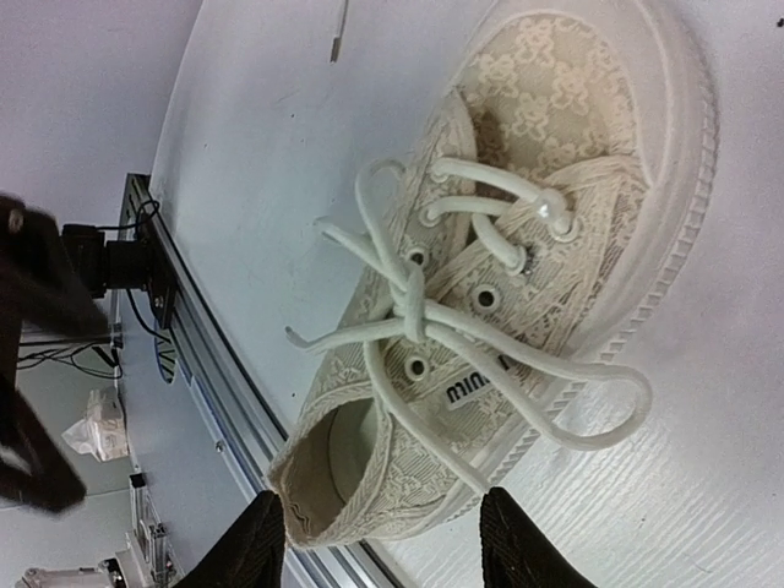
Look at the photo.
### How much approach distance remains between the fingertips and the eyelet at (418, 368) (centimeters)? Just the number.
4.9

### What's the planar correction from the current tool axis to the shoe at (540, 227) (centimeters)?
right 4.2; up 5.5

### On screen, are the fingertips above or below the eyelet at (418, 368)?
below

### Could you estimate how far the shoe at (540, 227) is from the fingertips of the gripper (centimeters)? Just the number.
8.3

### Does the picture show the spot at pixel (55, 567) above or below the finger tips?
below

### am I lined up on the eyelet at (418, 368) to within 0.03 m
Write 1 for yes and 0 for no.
1

